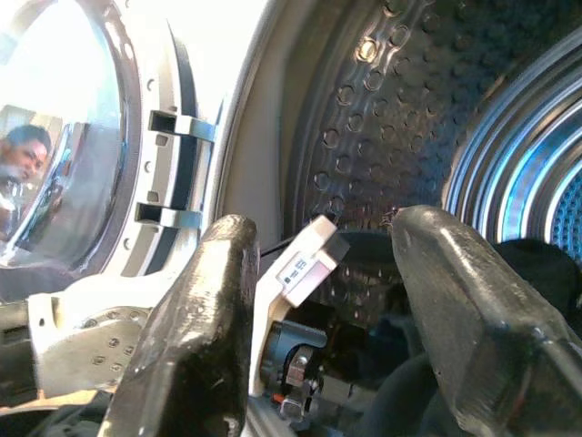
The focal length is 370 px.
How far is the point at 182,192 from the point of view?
30.9 centimetres

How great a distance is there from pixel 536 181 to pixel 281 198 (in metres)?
0.484

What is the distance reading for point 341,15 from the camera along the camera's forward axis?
331 millimetres

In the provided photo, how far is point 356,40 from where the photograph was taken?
386 mm

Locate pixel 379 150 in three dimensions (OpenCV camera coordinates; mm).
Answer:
(127, -93, 518)

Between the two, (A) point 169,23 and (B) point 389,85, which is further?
(B) point 389,85

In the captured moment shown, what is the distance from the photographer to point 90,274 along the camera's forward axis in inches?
13.31

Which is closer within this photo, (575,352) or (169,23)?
(575,352)

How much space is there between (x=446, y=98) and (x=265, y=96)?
0.361 m

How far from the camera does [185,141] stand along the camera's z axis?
302 millimetres

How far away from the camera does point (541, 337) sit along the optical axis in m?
0.055

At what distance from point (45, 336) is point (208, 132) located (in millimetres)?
175

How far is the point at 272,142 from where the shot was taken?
319 millimetres

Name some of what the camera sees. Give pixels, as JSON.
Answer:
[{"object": "door glass", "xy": [65, 136]}]

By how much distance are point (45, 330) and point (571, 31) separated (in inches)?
25.38

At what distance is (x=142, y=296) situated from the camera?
22.7cm

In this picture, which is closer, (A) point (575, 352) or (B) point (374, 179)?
(A) point (575, 352)

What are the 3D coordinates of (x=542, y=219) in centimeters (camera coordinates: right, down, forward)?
(42.1, 0.5, 60.9)
